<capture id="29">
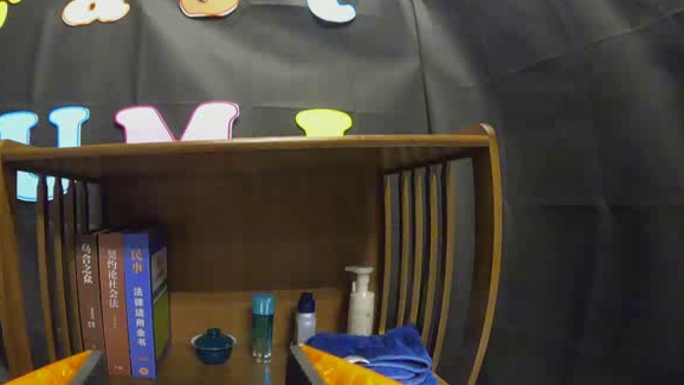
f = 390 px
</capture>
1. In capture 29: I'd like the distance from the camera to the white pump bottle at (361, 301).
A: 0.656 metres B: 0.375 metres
A
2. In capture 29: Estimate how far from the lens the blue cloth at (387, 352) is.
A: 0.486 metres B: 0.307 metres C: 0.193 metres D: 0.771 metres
A
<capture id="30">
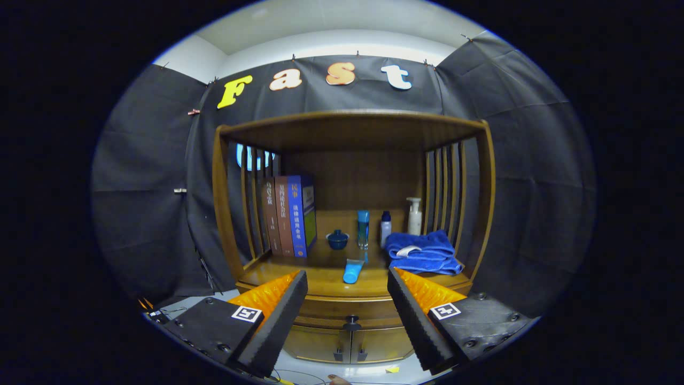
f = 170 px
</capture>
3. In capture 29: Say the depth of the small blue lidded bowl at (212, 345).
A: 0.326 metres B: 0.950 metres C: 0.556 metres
C
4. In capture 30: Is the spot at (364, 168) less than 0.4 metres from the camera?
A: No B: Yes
A
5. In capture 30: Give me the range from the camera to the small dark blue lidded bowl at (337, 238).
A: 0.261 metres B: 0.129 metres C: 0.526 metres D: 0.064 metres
C
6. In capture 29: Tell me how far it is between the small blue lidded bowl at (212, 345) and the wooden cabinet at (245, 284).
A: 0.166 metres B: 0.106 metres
A
